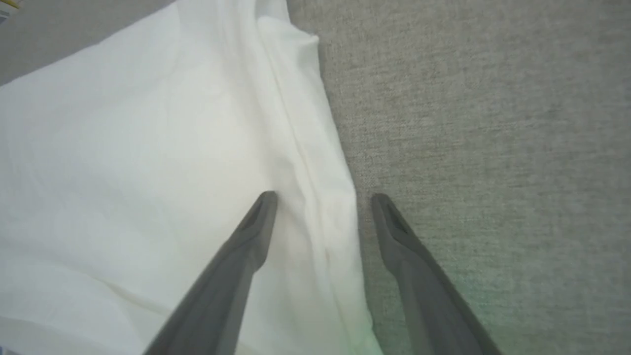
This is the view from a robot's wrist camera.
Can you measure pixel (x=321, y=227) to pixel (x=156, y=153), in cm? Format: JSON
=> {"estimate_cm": 10.5}
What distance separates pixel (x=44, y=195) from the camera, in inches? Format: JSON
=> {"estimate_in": 6.5}
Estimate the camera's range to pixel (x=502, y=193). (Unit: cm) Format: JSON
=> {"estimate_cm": 8.2}
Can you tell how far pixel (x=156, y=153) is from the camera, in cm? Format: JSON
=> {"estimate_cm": 13.6}
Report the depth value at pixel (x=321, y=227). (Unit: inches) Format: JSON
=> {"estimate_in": 3.9}
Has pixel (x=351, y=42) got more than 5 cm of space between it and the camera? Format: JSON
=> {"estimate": true}
